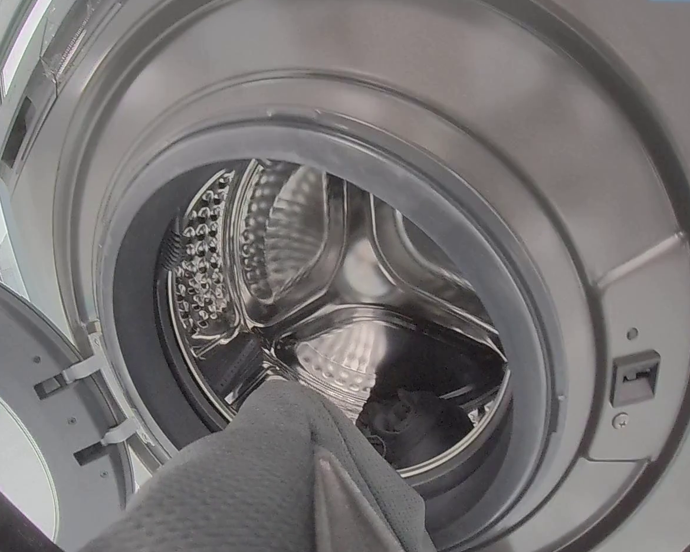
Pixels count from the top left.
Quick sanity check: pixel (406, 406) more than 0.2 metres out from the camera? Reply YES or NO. YES
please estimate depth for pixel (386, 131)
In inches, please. 4.2 inches
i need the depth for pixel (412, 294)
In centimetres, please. 42.0 centimetres
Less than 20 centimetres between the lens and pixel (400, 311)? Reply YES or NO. NO
